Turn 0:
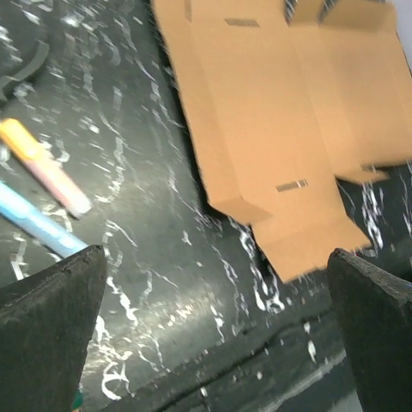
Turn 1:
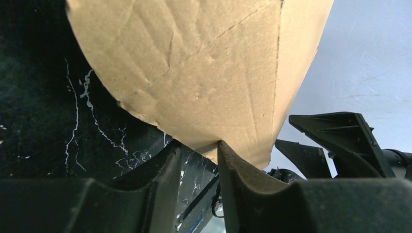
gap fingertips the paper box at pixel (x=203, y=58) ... 8.1 cm.
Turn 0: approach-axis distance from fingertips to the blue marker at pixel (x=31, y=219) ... 13.9 cm.
